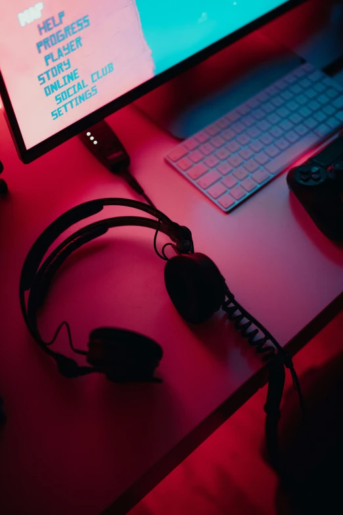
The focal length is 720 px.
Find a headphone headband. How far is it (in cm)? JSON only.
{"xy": [85, 214], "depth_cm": 78.8}
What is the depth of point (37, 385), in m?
0.727
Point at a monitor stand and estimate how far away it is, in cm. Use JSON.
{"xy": [217, 84], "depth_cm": 98.3}
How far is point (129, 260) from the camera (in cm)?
80.9
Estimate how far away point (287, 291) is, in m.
0.782
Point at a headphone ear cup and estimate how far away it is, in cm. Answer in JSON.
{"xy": [123, 354], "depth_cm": 67.2}
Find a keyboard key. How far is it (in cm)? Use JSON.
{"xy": [292, 154], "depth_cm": 89.2}
